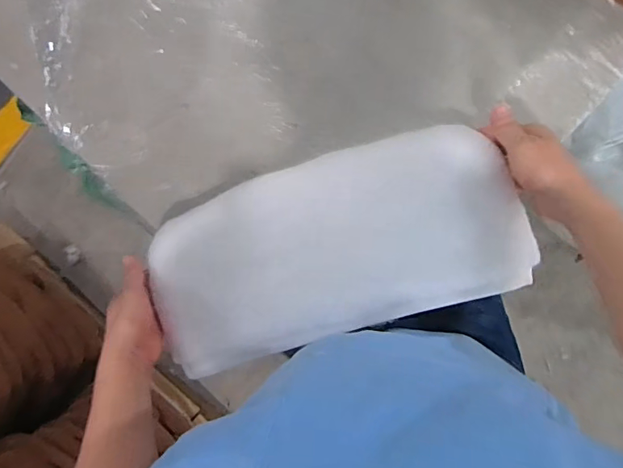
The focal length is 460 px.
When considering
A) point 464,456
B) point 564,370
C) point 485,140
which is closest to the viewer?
point 464,456

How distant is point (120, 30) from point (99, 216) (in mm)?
1060

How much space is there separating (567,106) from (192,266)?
20.29 inches

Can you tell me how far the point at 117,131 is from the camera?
2.190 ft

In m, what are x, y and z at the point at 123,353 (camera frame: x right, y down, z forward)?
(-0.212, 0.136, 0.524)

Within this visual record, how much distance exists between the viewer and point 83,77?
65.9cm

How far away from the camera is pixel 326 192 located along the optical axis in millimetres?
579

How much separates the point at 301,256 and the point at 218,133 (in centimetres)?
20.9

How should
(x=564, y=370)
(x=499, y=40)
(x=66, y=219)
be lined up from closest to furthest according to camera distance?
(x=499, y=40) < (x=564, y=370) < (x=66, y=219)

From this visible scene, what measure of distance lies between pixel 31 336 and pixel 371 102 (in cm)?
107.9

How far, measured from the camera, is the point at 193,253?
0.569m

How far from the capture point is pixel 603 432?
123.7cm

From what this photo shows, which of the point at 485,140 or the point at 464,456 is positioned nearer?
the point at 464,456

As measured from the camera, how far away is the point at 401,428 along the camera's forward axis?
0.971 ft

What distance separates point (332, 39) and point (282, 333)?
390 mm

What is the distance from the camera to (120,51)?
65.4 cm

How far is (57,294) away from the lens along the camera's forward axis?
1.368m

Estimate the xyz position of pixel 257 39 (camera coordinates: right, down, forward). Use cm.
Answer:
(-7.2, -26.1, 62.2)

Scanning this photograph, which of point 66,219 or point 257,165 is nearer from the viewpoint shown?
point 257,165

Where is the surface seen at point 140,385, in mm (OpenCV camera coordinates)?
(-192, 170, 520)

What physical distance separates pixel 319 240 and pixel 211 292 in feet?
0.483

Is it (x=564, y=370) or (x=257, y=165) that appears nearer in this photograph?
(x=257, y=165)

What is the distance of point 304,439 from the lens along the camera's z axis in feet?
0.962
